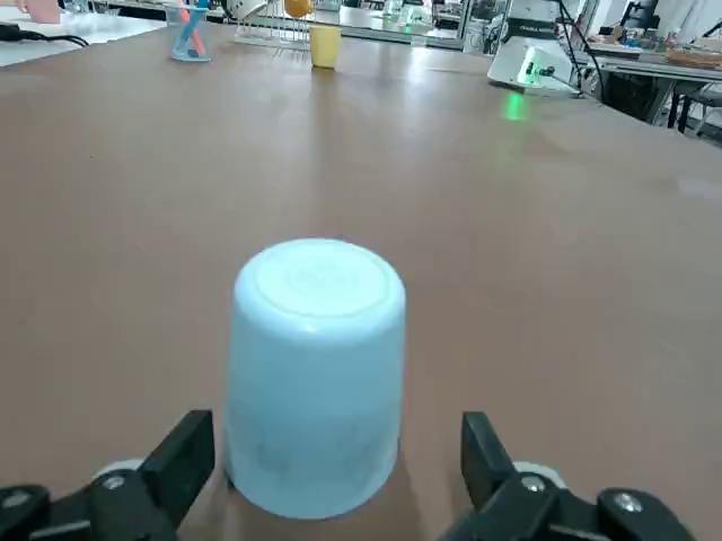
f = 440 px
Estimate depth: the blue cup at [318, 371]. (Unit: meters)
around 0.130 meters

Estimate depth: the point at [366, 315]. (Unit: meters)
around 0.130 meters

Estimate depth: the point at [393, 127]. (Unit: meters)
around 0.623 meters

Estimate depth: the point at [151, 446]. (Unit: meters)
around 0.174 meters

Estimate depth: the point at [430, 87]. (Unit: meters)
around 0.931 meters

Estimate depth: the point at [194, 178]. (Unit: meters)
around 0.399 meters

